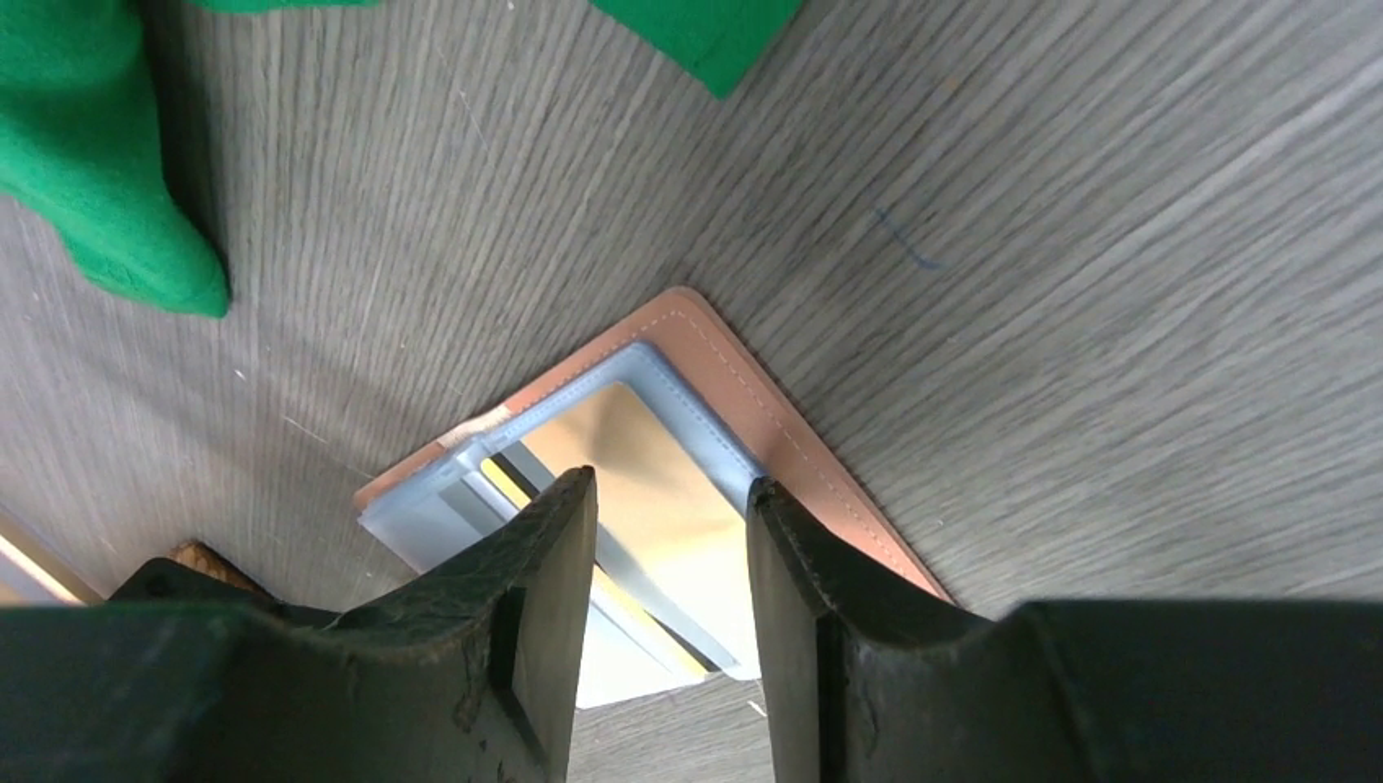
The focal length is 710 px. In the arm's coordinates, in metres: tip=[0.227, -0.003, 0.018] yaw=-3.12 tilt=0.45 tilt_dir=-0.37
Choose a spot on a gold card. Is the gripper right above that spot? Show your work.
Gold card: pixel (653, 449)
Where the gripper would land: (675, 476)
Error right in the picture ≈ -0.005 m
Error up in the picture ≈ 0.006 m
Picture right, in the arm's axes = (cos(yaw), sin(yaw)) = (cos(-3.12), sin(-3.12)) = (-1.000, -0.022)
Picture up, in the arm's axes = (-sin(yaw), cos(yaw)) = (0.022, -1.000)
Move = error right × picture right + error up × picture up = -0.005 × (-1.000, -0.022) + 0.006 × (0.022, -1.000) = (0.005, -0.006) m
Goal = tip + move = (0.227, -0.003) + (0.005, -0.006) = (0.232, -0.009) m
Length of the move = √(0.005² + (-0.006)²) = 0.008 m
Lined up (within 0.02 m)? 0.008 < 0.02, so yes
